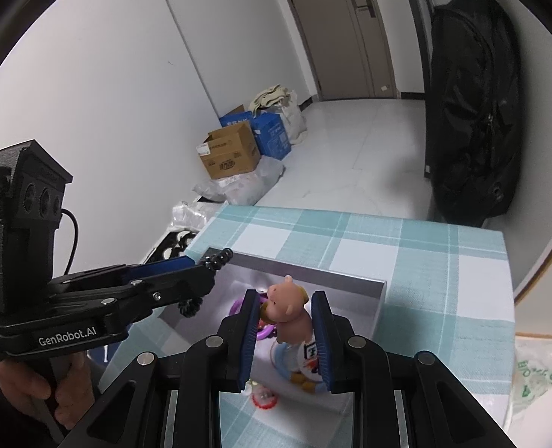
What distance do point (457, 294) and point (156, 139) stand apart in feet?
3.962

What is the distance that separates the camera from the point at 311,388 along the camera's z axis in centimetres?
15.2

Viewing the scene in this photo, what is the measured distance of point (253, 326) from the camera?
92mm

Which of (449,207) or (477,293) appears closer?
(477,293)

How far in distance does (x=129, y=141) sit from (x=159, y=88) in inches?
12.51

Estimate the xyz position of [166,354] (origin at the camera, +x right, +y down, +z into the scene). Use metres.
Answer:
(-0.132, 0.152, 0.221)

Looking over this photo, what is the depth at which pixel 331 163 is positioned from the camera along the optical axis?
122.6 centimetres

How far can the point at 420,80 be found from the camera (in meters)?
1.552

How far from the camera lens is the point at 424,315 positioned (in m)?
0.168

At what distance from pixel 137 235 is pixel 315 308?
3.595 feet

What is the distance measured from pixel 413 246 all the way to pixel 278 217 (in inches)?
7.56

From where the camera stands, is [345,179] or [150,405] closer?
[150,405]

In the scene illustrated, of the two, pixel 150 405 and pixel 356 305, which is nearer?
pixel 150 405

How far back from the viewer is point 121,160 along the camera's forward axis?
2.764 ft

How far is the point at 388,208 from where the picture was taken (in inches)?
33.71

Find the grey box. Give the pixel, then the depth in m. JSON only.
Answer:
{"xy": [363, 288], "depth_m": 0.163}

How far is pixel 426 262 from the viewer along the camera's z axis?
206mm

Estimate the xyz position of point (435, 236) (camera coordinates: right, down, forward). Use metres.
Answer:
(0.184, 0.012, 0.223)
